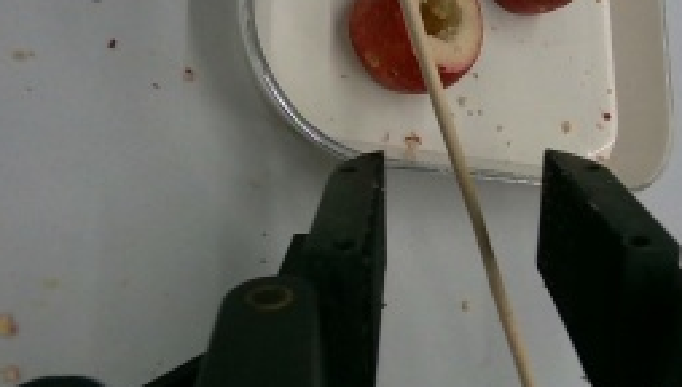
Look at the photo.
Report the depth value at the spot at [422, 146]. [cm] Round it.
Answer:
15 centimetres
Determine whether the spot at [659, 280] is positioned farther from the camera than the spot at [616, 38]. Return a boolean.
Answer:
False
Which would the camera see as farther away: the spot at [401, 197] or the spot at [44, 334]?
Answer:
The spot at [401, 197]
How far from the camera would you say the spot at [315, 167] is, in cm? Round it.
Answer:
14 centimetres
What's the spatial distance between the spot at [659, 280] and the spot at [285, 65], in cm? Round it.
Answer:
9 centimetres
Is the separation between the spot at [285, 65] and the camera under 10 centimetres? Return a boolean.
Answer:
False
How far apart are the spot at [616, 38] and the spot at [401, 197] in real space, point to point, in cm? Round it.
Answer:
11 centimetres
